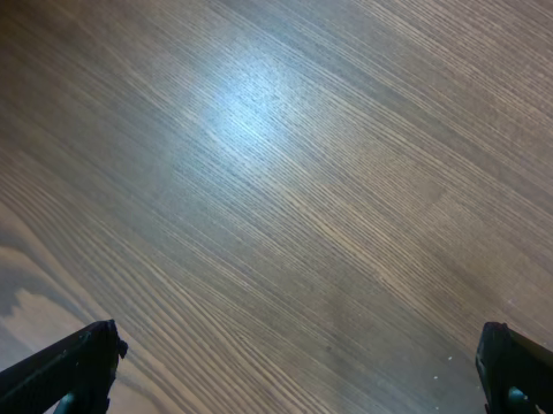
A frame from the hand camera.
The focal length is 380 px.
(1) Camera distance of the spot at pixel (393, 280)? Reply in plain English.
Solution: The spot at pixel (393, 280) appears at a camera distance of 330 millimetres.
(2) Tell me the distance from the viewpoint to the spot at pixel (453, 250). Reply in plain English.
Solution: Looking through the camera, the spot at pixel (453, 250) is about 321 millimetres away.
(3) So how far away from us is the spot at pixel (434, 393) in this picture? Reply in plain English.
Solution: The depth of the spot at pixel (434, 393) is 328 millimetres.
